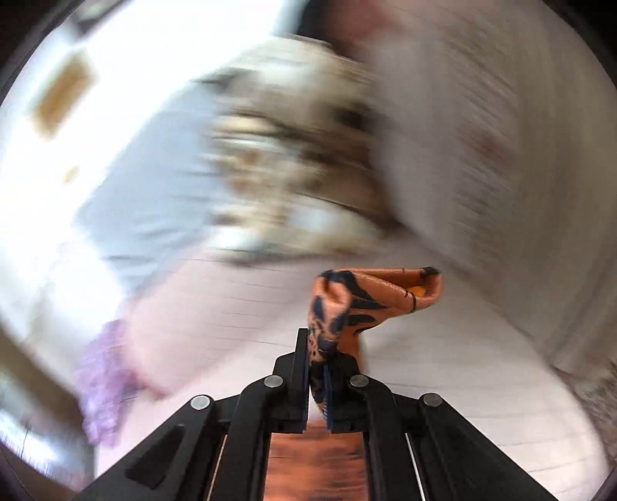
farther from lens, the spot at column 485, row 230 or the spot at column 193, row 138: spot at column 193, row 138
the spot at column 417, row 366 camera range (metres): 0.259
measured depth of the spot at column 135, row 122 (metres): 0.386
